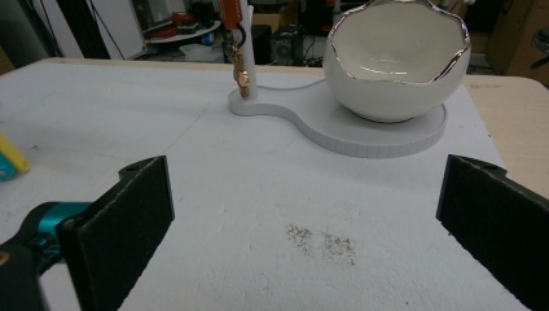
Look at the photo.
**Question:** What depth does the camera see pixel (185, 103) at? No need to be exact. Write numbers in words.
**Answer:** thirty-nine centimetres

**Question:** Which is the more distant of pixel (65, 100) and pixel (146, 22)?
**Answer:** pixel (146, 22)

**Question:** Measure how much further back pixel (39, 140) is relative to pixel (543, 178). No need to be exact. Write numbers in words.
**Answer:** nine centimetres

